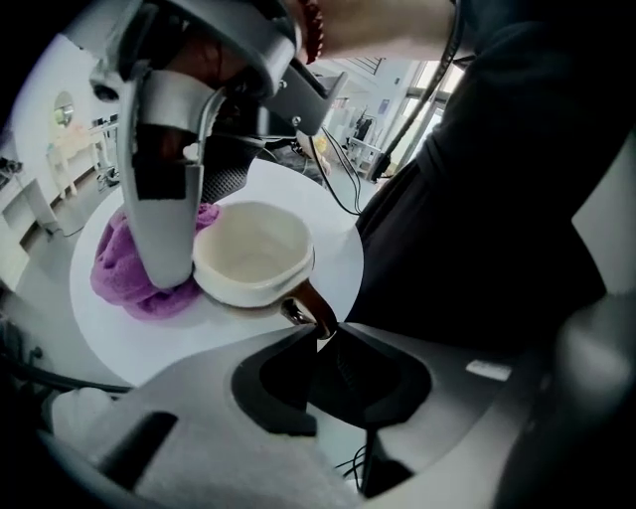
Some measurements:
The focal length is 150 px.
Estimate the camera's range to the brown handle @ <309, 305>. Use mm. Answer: 103
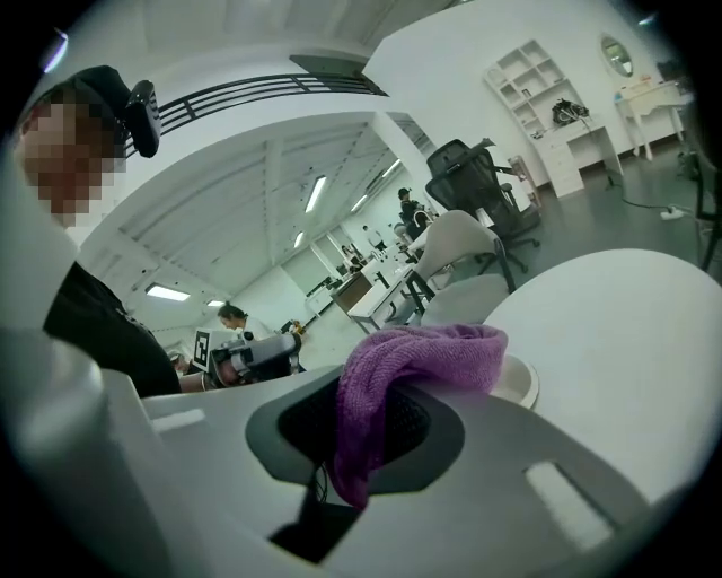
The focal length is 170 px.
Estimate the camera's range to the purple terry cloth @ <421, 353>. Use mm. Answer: 83
